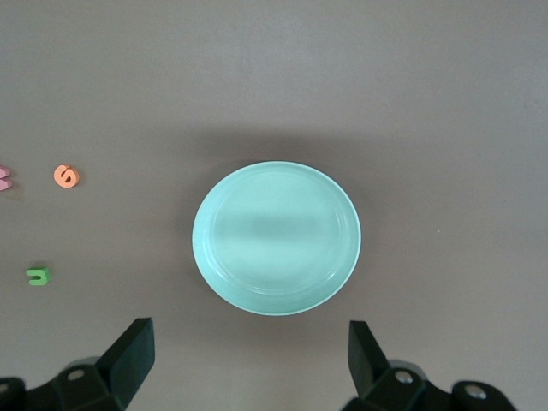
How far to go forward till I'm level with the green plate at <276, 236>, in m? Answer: 0.25
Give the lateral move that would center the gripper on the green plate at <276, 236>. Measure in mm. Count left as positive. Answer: -14
